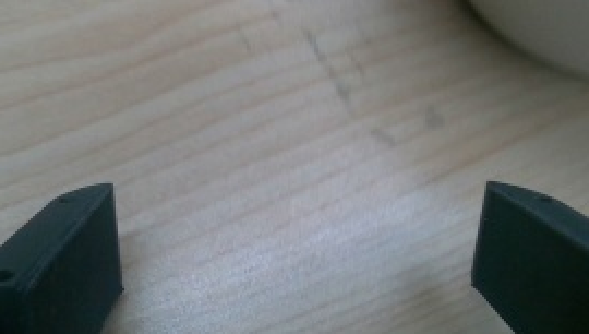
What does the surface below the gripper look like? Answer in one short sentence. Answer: It is a light surface with a wood-grain pattern and a few dark marks.
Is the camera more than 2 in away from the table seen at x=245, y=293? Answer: Yep
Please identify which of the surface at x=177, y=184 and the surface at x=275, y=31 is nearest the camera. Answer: The surface at x=177, y=184
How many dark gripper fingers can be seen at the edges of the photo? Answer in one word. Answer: Two
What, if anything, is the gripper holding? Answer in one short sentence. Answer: The gripper is not holding anything.
